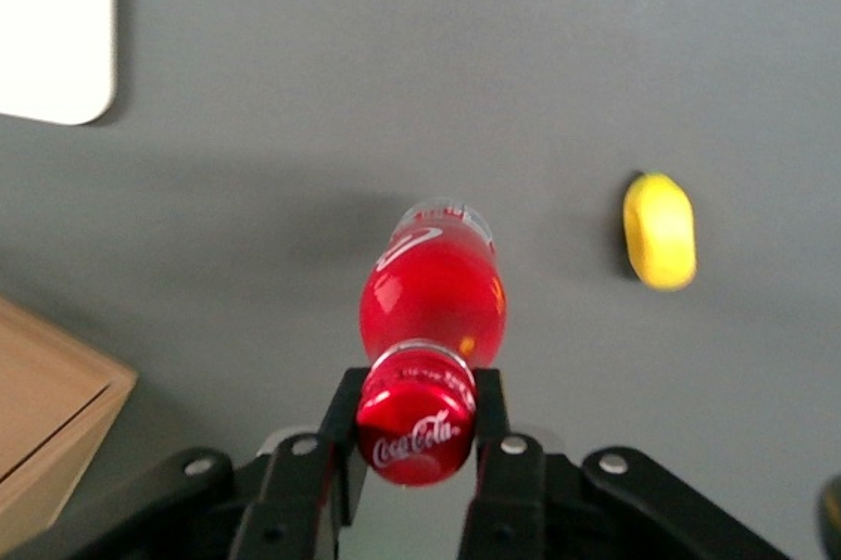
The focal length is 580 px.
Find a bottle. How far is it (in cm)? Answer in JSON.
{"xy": [433, 315], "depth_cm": 17.5}
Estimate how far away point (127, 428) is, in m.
0.510
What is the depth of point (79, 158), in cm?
44.3
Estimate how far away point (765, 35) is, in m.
0.402
